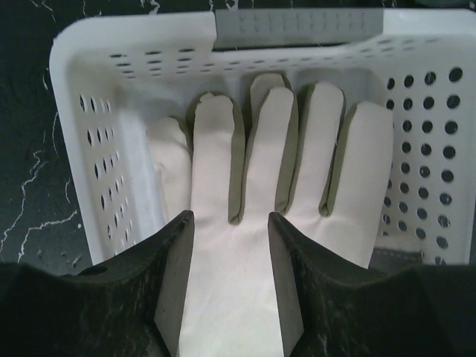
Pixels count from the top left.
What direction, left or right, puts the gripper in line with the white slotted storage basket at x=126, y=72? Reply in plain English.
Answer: The white slotted storage basket at x=126, y=72 is positioned to the gripper's left.
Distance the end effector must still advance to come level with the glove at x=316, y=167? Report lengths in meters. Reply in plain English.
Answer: Along the tool axis, the glove at x=316, y=167 sits beyond the tool tip by 0.055 meters.
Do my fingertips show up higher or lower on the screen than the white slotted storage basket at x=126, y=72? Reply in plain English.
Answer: In the 2D image, the fingertips appear lower than the white slotted storage basket at x=126, y=72.
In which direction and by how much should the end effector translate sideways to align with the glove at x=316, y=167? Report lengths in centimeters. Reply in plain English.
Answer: Measured left/right from the fingertips, the glove at x=316, y=167 sits 5.8 centimeters to the right.
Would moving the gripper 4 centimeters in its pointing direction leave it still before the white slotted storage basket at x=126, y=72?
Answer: Yes
